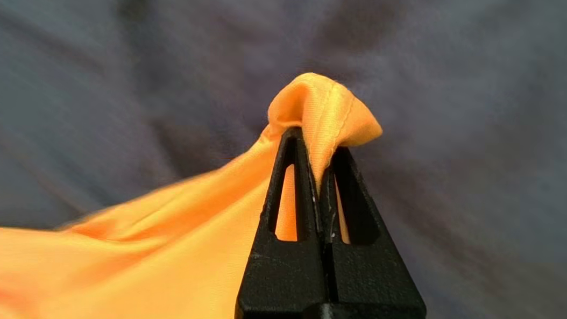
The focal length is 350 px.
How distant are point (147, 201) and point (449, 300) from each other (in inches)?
5.96

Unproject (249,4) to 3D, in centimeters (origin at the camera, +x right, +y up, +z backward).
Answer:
(-1.6, 7.3, -15.8)

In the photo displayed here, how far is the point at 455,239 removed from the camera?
0.148 metres

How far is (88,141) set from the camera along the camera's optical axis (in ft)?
0.644

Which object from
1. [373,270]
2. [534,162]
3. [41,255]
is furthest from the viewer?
[41,255]

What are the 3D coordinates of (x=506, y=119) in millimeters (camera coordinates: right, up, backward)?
(89, 16, -137)

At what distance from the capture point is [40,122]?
0.205m

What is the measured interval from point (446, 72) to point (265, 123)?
0.270 ft

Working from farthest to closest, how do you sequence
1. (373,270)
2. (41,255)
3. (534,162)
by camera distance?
(41,255), (534,162), (373,270)

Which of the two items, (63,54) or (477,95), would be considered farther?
(63,54)

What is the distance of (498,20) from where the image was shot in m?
0.134

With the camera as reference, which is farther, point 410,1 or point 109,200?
point 109,200

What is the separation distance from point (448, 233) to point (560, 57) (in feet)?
0.266

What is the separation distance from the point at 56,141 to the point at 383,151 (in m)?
0.187

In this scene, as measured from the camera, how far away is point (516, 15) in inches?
5.19

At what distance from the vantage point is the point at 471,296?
14.9 centimetres

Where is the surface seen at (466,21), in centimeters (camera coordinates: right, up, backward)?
(7.4, 5.6, -13.7)

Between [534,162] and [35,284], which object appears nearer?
[534,162]

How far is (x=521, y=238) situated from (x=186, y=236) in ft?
0.481

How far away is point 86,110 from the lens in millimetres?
195

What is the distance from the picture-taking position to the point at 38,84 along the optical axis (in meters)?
0.203

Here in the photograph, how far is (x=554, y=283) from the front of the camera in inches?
5.54

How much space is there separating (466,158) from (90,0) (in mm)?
206
